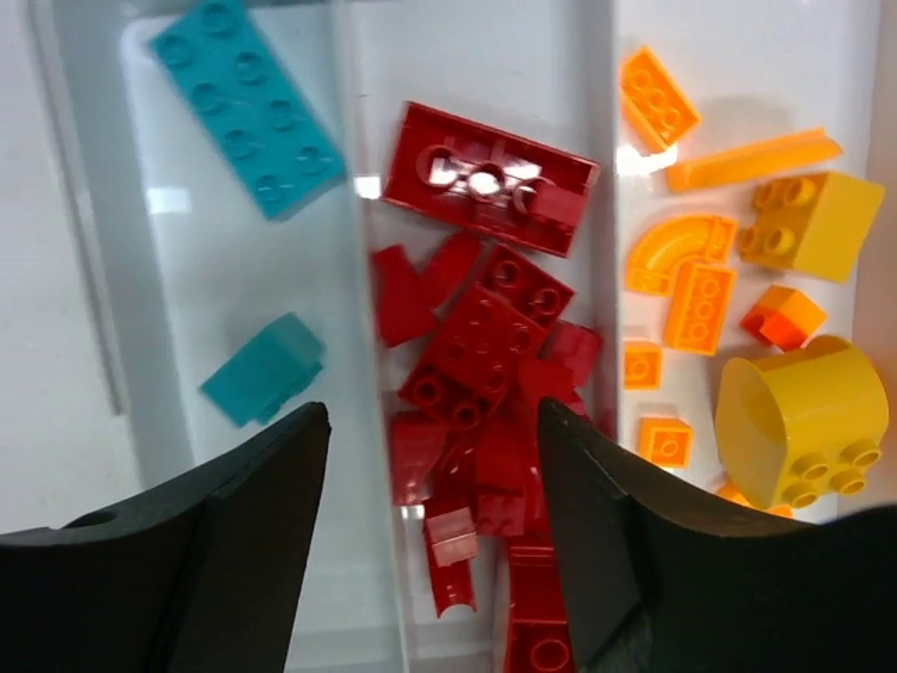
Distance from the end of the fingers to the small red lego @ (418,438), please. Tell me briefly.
2.0 in from the fingertips.

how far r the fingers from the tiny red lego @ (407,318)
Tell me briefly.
1.9 in in a straight line.

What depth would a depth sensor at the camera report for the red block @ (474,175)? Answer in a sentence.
The camera is 6.9 in from the red block @ (474,175).

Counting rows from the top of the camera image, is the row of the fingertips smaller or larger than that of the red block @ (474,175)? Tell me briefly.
The row number is larger for the fingertips.

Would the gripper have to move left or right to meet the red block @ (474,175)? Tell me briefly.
Going by the photo, right.

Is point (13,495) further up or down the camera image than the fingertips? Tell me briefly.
In the camera image, point (13,495) appears further down.

